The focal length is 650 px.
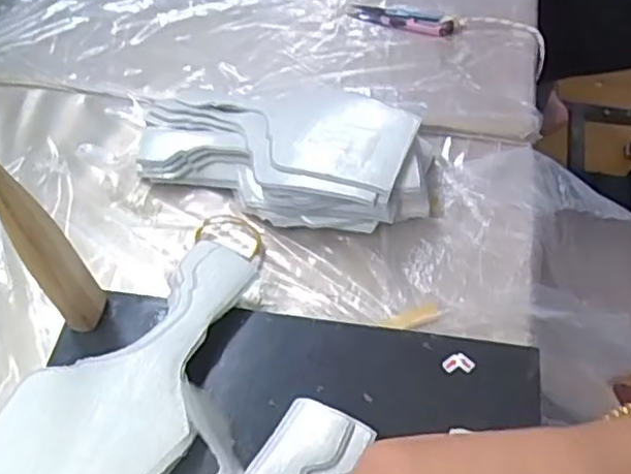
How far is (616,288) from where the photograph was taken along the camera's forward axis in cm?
55.5

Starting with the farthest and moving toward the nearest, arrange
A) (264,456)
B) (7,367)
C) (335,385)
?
(7,367) > (335,385) > (264,456)

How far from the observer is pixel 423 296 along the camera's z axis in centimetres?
44.4

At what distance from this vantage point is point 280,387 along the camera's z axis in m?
0.39

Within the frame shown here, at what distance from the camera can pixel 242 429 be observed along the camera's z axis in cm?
37.6

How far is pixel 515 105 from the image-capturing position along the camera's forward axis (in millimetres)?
540

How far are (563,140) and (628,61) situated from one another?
13.55 inches

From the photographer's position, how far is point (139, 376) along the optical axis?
0.37 m

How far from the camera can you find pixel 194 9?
2.132ft

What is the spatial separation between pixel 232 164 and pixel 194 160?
0.03 metres

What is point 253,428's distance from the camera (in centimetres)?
37.7

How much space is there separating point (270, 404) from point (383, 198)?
0.506 feet

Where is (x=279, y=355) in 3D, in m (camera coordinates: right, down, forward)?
(-0.022, 0.073, 0.403)

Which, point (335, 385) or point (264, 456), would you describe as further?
point (335, 385)

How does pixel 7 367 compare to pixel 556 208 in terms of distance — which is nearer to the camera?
pixel 7 367

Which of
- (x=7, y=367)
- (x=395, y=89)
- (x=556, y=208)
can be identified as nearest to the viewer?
(x=7, y=367)

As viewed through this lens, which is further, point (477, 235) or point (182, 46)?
point (182, 46)

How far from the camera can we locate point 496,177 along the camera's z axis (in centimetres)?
49.8

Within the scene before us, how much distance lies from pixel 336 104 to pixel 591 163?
1119 mm

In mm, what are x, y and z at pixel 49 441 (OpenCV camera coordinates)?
(-144, 111, 353)

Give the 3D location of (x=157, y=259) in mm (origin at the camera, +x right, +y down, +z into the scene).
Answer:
(-115, 17, 476)

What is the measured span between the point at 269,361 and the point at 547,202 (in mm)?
247

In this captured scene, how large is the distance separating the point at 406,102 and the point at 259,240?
17.4 cm
